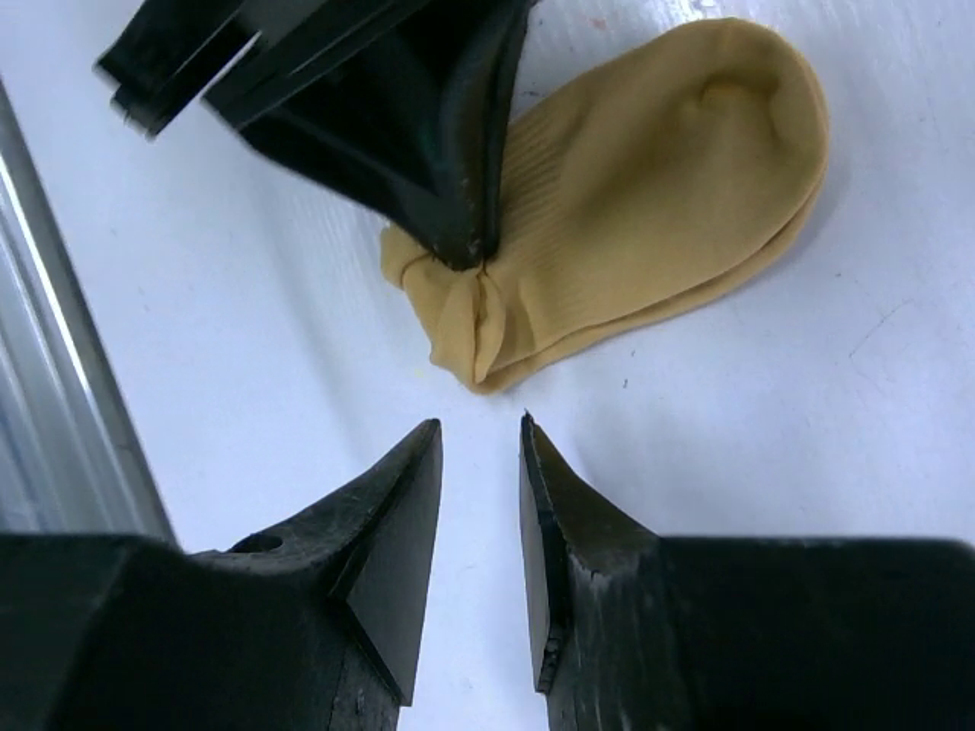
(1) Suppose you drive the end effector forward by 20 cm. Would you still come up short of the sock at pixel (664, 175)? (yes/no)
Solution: No
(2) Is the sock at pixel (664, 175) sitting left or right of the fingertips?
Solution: Right
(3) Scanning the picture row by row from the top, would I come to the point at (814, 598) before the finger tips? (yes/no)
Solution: No
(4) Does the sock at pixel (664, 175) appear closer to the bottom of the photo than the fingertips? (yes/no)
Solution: No
